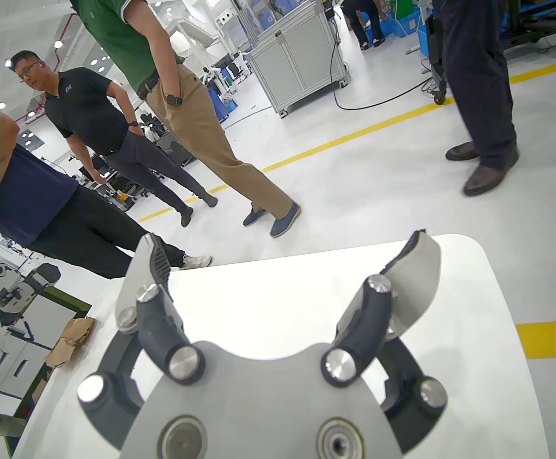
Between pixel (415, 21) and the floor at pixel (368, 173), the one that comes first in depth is the floor at pixel (368, 173).
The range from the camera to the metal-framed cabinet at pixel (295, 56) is 215 cm.
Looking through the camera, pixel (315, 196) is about 139 cm away.
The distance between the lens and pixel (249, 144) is 266 cm.
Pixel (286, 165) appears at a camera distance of 186 cm.
